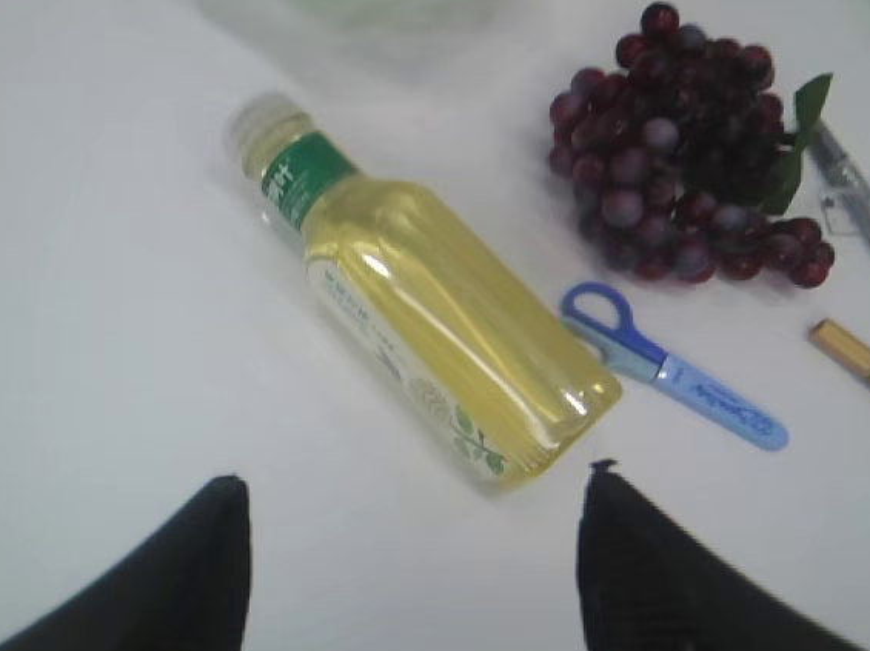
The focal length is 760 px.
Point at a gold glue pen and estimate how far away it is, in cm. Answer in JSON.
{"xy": [836, 342], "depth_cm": 37.7}
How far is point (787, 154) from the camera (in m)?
0.38
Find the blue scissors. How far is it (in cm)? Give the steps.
Pixel: (627, 350)
Edges: (568, 292), (755, 443)
Apparent size = sqrt((755 - 568)**2 + (443 - 292)**2) = 240 px
Physical size ~ 11.2 cm
Distance = focal length * physical size / apparent size = 760 * 11.2 / 240 = 35.5 cm
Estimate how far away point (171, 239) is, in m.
0.36
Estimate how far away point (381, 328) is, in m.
0.31
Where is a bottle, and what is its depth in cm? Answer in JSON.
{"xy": [498, 376], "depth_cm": 29.4}
